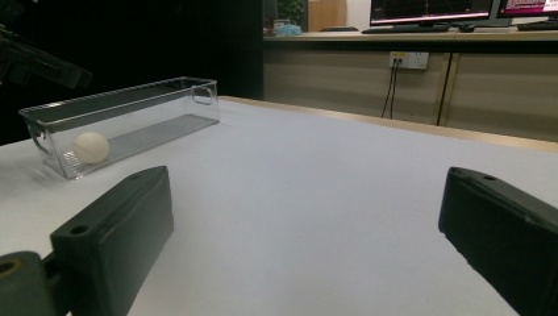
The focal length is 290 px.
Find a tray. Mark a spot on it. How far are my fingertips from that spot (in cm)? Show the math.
Where the fingertips would meet: at (301, 174), depth ≈ 11.2 cm
Tray: at (150, 107), depth ≈ 40.4 cm
Ahead = object depth - fingertip depth = 40.4 - 11.2 = 29.2 cm
Right of the fingertips ≈ -19.0 cm
Down from the fingertips ≈ -7.8 cm
Straight-line distance = √(ahead² + right² + down²) = √(29.2² + (-19.0)² + (-7.8)²) = 35.7 cm
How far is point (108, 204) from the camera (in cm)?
6.5
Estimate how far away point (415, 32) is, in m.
1.438
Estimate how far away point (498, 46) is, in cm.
124.1
